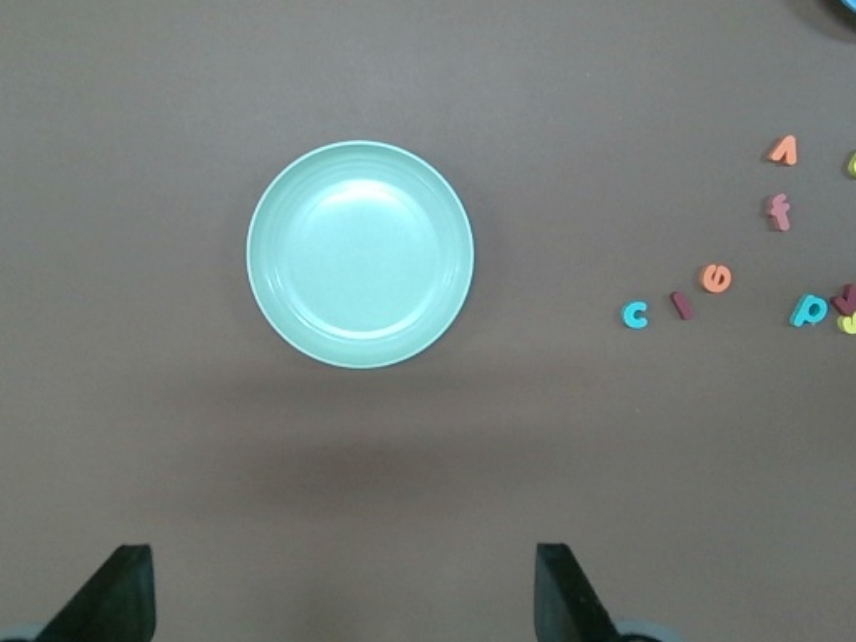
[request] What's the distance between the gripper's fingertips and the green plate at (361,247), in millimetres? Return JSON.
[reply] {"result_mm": 435}
